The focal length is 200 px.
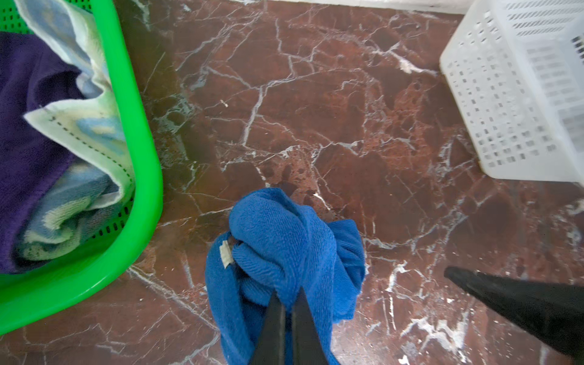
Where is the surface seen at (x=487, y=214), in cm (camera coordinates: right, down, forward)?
(27.8, 4.3, 28.9)

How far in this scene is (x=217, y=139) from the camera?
9.85 inches

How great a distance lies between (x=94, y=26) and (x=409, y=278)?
388 millimetres

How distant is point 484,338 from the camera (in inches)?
9.93

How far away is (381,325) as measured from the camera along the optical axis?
9.31 inches

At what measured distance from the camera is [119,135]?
19.4 cm

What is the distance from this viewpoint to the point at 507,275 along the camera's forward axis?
275 millimetres

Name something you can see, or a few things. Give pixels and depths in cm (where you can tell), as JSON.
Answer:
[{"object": "blue towel", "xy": [284, 240], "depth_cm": 9.7}, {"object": "printed cream towel", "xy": [91, 132], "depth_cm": 18.1}, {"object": "green basket", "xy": [148, 164], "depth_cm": 14.0}, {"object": "marble table", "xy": [347, 110], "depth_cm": 28.7}, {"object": "purple towel", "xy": [28, 126]}]

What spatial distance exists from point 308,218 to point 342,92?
23.0 cm

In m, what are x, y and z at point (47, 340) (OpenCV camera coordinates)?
(-0.224, 0.137, 0.189)

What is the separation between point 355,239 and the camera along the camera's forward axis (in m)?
0.219

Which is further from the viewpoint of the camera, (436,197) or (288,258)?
(436,197)

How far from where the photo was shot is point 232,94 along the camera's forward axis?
0.265 metres

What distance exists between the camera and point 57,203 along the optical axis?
0.151 meters

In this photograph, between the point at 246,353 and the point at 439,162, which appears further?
the point at 439,162

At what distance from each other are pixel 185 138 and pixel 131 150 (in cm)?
10.8

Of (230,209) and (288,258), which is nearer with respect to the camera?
(288,258)

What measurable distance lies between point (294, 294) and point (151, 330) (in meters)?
0.205
